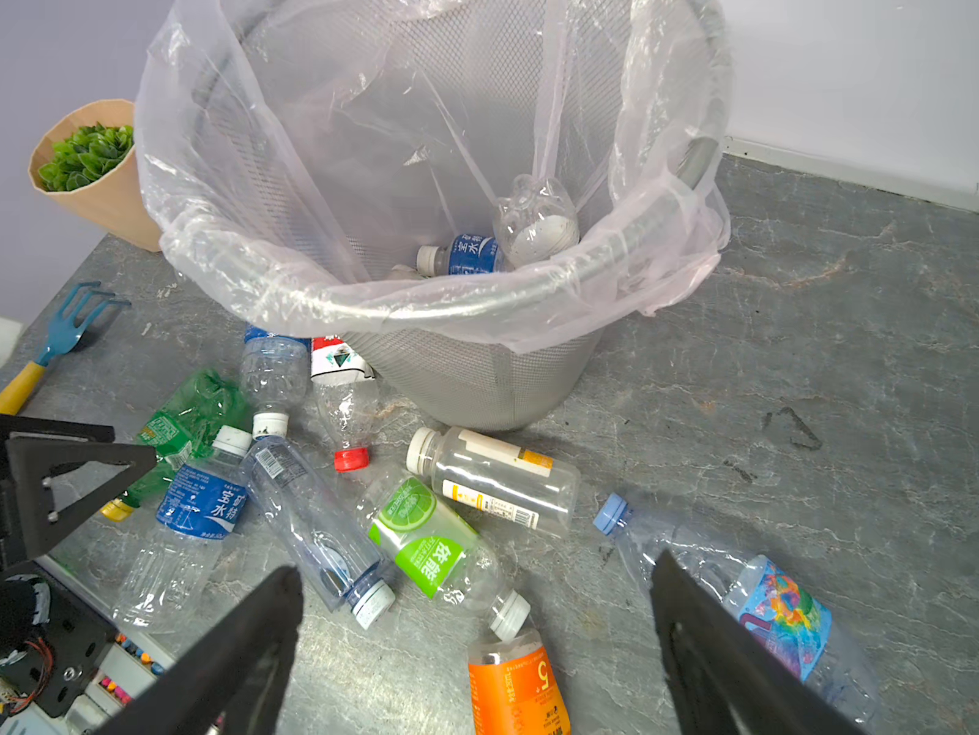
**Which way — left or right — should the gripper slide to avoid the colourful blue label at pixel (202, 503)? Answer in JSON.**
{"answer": "right"}

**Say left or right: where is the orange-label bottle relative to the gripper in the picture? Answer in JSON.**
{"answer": "right"}

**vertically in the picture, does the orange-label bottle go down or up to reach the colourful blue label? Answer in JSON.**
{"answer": "up"}

